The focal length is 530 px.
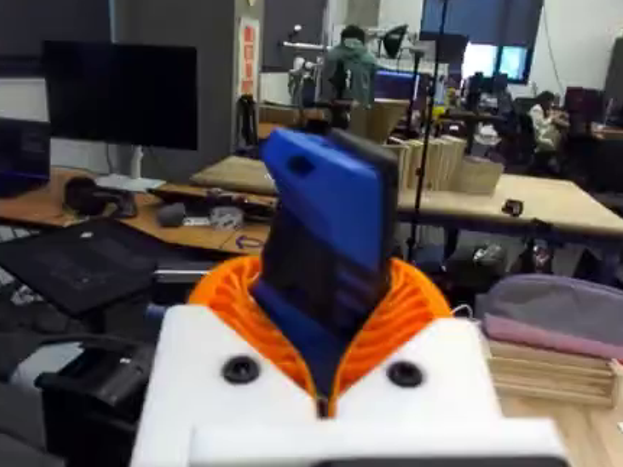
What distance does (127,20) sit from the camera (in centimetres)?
293.6

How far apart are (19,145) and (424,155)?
1.445 m

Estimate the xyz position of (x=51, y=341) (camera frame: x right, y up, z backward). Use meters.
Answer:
(-0.196, -0.082, -0.400)

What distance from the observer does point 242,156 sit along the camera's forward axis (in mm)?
2633

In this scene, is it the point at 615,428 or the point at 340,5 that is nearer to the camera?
the point at 615,428

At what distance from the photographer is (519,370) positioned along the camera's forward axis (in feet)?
2.480

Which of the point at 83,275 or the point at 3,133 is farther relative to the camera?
the point at 3,133

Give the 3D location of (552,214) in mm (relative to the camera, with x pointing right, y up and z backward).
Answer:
(979, 77, -2145)

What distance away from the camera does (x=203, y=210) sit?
1.658m

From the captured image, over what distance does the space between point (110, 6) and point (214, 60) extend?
0.714 metres

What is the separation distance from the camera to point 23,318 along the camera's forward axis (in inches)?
91.53

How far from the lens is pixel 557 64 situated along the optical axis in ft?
19.381

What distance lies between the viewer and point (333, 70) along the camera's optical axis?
368.2 centimetres

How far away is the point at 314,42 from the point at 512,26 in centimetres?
224.2

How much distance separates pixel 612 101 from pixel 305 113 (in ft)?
12.020

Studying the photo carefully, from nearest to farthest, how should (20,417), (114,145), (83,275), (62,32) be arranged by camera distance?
(20,417)
(83,275)
(114,145)
(62,32)

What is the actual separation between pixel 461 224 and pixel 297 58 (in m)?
3.404

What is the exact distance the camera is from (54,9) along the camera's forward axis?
8.249 feet

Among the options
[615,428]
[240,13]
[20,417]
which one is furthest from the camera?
[240,13]

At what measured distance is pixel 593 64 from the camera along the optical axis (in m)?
5.827

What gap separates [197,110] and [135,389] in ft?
5.068

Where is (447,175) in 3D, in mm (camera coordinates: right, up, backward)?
(612, 261, -2378)
